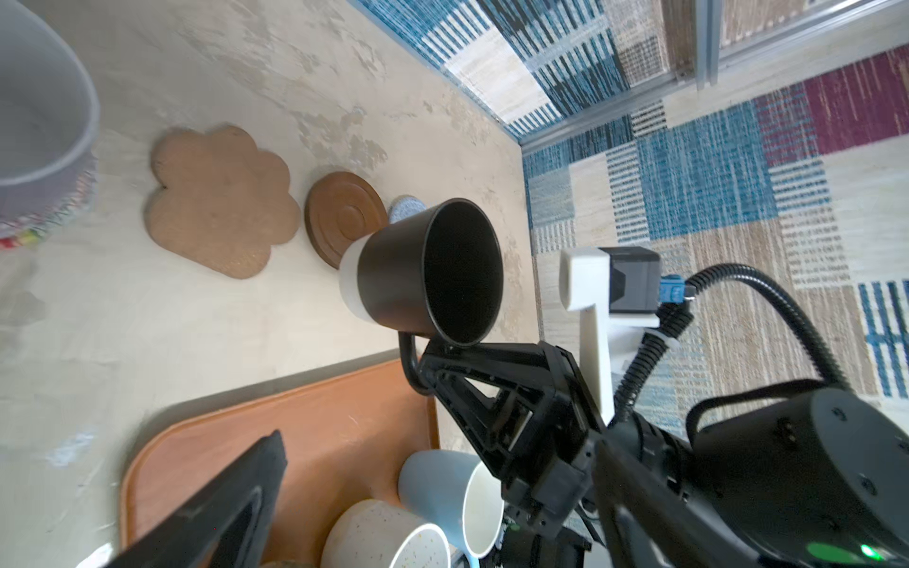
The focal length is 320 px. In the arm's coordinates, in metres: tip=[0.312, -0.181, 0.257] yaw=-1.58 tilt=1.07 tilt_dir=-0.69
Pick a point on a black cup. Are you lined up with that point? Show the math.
Black cup: at (421, 273)
Spot straight below the gripper: (193, 407)
Error right in the image ≈ 0.046 m
Error up in the image ≈ 0.073 m
Image right, in the arm's axes = (cos(yaw), sin(yaw)) = (cos(-1.58), sin(-1.58)) = (-0.009, -1.000)
Image up, in the arm's axes = (-sin(yaw), cos(yaw)) = (1.000, -0.009)
Move = error right × image right + error up × image up = 0.046 × (-0.009, -1.000) + 0.073 × (1.000, -0.009) = (0.073, -0.047) m
New position = tip + move = (0.312, -0.181) + (0.073, -0.047) = (0.385, -0.228) m
Distance to move = √(0.073² + (-0.047)²) = 0.087 m
Lined up (within 0.02 m)? 0.087 ≥ 0.02, so no
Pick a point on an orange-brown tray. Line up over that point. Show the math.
Orange-brown tray: at (352, 422)
Spot straight below the gripper: (193, 407)
Error right in the image ≈ 0.145 m
Error up in the image ≈ -0.024 m
Image right, in the arm's axes = (cos(yaw), sin(yaw)) = (cos(-1.58), sin(-1.58)) = (-0.009, -1.000)
Image up, in the arm's axes = (-sin(yaw), cos(yaw)) = (1.000, -0.009)
Move = error right × image right + error up × image up = 0.145 × (-0.009, -1.000) + (-0.024) × (1.000, -0.009) = (-0.025, -0.145) m
New position = tip + move = (0.312, -0.181) + (-0.025, -0.145) = (0.287, -0.326) m
Distance to move = √((-0.025)² + (-0.145)²) = 0.147 m
Lined up already (within 0.02 m)? 0.147 ≥ 0.02, so no
